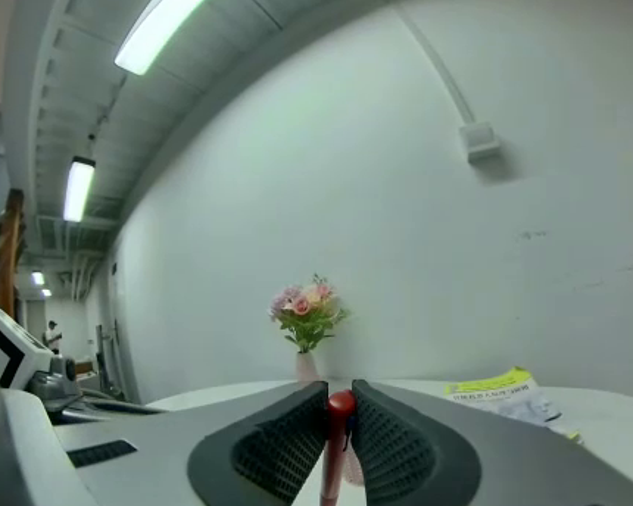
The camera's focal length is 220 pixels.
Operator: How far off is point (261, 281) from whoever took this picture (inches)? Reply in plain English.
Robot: Looks like 34.0 inches.
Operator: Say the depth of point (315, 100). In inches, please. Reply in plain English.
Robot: Close to 32.6 inches.
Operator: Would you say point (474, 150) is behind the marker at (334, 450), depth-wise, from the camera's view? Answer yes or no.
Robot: yes
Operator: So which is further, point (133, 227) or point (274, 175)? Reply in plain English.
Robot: It's point (133, 227).
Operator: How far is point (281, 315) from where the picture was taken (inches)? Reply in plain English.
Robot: That's 23.5 inches.
